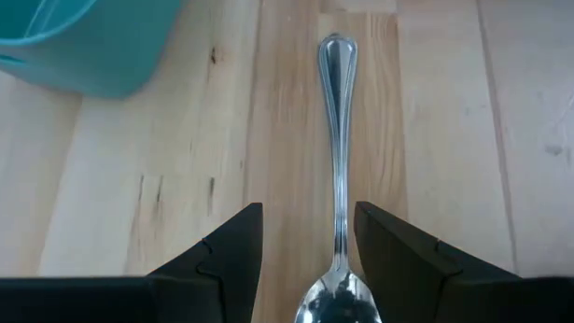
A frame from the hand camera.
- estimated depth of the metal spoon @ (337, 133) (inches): 6
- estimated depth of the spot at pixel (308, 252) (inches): 5
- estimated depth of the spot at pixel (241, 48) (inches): 7
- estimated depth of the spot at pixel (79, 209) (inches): 6
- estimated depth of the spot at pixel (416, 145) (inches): 6
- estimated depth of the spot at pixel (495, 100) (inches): 6
